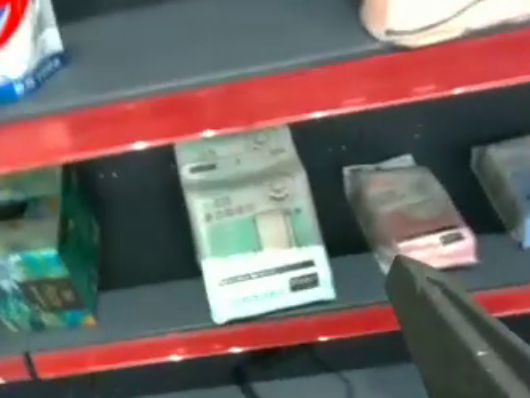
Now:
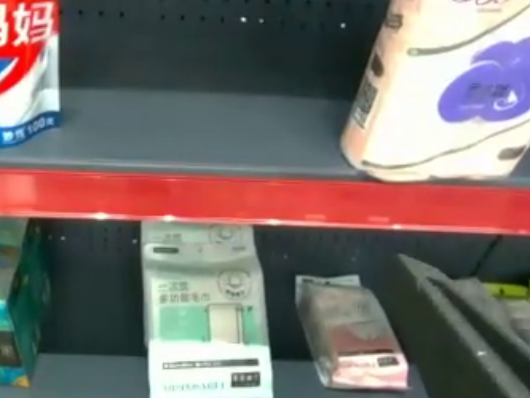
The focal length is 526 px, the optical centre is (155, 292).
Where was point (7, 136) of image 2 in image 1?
[19, 89]
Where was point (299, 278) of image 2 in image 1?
[346, 170]
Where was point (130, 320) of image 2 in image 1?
[181, 244]
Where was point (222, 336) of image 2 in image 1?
[274, 243]
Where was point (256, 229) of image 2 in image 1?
[292, 127]
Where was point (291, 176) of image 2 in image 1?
[312, 65]
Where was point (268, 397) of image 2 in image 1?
[331, 295]
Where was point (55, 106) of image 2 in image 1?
[57, 46]
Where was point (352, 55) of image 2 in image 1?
out of view
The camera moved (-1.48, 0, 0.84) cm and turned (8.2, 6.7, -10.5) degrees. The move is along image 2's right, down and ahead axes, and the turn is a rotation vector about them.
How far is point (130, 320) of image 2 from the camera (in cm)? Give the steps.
In image 1: (181, 244)
Lens distortion: small
Without the rotation = (181, 244) rotated by (-8.2, -6.7, 10.5) degrees = (121, 319)
Shift in x = 121 − 130 = -9 px, too small to triangulate
Depth by eye ≈ 80.4 cm
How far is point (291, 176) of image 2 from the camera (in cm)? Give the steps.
In image 1: (312, 65)
Lens distortion: small
Without the rotation = (312, 65) rotated by (-8.2, -6.7, 10.5) degrees = (271, 179)
Shift in x = 271 − 291 = -20 px
Pixels from centre = 271 − 155 = 116 px
Depth = (focal length × move right − pixels from centre × move ahead) / shift = (526 × (-1.48) − 116 × 0.84) / (-20) = (-778.48 − 97.44) / (-20) = -875.92 / (-20) = 43.8 cm
